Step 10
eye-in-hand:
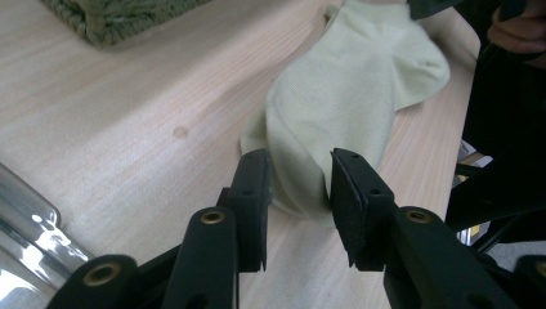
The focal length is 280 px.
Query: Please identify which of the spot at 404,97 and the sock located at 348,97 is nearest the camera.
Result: Should be the sock located at 348,97.
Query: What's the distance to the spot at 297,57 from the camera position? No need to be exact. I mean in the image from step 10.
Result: Roughly 18 centimeters.
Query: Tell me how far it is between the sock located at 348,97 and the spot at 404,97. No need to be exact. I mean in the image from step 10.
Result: Close to 6 centimeters.
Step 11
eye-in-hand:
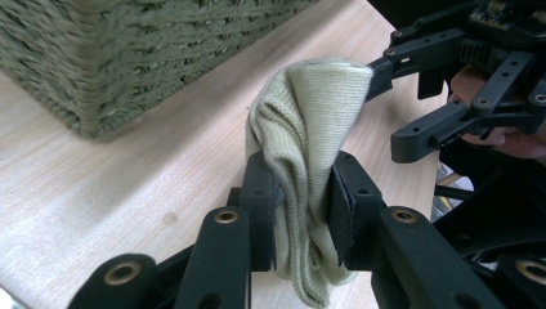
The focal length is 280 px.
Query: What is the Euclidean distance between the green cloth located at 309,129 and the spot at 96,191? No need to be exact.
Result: roughly 9 centimeters
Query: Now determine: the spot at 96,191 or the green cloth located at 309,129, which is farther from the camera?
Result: My answer is the spot at 96,191.
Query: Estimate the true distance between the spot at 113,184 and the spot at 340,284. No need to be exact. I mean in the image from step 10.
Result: Around 11 centimeters, point to point.
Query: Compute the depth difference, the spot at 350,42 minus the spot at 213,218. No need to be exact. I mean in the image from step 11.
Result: The spot at 350,42 is 23 centimeters farther back.
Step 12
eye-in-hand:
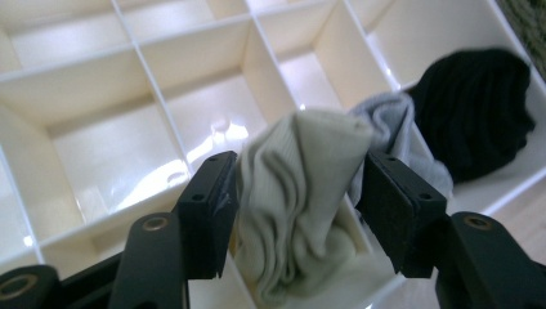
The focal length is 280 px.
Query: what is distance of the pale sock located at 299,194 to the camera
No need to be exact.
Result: Looks like 10 centimeters.
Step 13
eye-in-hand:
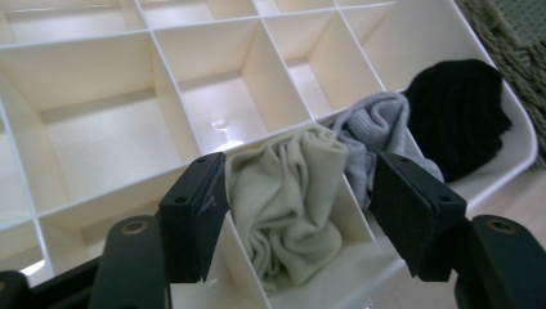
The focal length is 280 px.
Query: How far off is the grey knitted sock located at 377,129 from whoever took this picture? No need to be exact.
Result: It's roughly 13 centimeters from the lens.
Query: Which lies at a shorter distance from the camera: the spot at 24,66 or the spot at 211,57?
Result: The spot at 24,66, I think.
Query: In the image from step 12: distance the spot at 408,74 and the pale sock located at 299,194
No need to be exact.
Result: About 16 centimeters.
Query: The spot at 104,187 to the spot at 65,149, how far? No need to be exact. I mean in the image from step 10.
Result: Approximately 2 centimeters.
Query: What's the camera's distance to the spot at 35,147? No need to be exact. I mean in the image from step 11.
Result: Approximately 11 centimeters.
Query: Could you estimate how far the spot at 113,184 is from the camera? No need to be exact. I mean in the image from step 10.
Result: 10 centimeters.
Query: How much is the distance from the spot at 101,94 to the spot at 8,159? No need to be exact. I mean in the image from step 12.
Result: I get 5 centimeters.
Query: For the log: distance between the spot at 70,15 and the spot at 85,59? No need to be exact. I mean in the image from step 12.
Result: Approximately 7 centimeters.
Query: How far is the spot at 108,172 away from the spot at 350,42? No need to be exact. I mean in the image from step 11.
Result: 27 centimeters or so.
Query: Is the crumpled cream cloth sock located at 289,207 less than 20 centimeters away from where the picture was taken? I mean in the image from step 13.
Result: Yes.
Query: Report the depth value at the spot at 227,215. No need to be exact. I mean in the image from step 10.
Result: 7 centimeters.
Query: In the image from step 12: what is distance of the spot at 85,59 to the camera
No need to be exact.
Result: About 11 centimeters from the camera.
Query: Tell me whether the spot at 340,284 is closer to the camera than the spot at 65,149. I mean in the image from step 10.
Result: No.
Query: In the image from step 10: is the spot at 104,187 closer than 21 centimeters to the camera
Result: Yes.
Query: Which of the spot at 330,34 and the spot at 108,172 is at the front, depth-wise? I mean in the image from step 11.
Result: The spot at 108,172 is in front.
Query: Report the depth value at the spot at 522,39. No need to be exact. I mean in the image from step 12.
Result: I'd say 19 centimeters.
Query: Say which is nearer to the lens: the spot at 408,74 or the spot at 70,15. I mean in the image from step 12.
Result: Pretty sure it's the spot at 70,15.
